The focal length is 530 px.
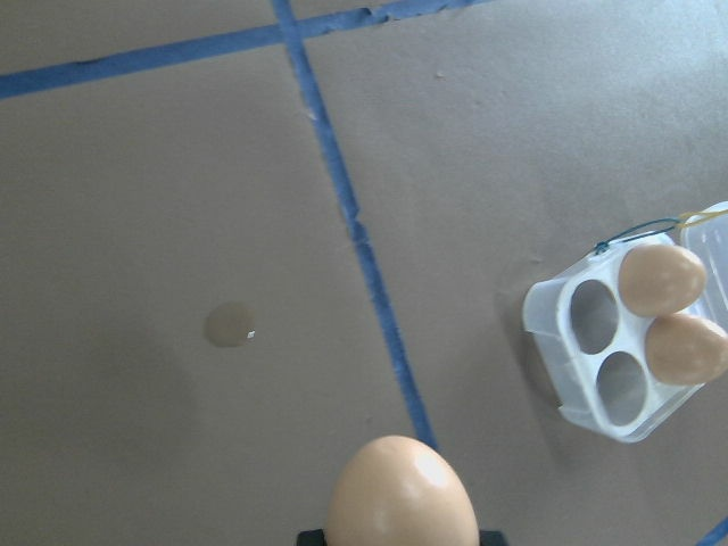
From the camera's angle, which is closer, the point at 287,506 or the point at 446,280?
the point at 287,506

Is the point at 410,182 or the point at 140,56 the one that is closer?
the point at 140,56

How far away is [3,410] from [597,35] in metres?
0.407

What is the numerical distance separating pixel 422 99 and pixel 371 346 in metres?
0.144

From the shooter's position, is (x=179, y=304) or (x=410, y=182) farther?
(x=410, y=182)

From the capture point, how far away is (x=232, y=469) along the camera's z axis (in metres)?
0.251

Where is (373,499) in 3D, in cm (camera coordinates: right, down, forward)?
(0.2, 6.2, 14.6)

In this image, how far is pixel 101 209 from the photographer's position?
0.236 metres

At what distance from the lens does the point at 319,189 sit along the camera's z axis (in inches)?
10.91

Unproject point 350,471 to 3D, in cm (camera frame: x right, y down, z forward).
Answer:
(-0.4, 5.8, 15.7)

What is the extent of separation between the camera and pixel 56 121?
23.1 cm

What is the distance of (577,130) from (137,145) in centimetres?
27.0

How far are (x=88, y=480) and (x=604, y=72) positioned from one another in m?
0.389

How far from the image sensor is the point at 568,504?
0.327 meters

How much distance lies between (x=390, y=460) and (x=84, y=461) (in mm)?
150

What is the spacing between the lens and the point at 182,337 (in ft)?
0.808

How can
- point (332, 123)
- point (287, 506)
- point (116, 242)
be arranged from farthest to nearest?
1. point (332, 123)
2. point (287, 506)
3. point (116, 242)

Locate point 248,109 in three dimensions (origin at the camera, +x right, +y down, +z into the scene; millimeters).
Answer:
(-58, -83, 265)

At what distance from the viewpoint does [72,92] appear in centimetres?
23.4

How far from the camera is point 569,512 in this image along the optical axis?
12.86 inches

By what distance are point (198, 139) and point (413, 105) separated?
122 mm

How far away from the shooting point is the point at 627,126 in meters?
0.369

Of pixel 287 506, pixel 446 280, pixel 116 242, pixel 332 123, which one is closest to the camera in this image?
pixel 116 242
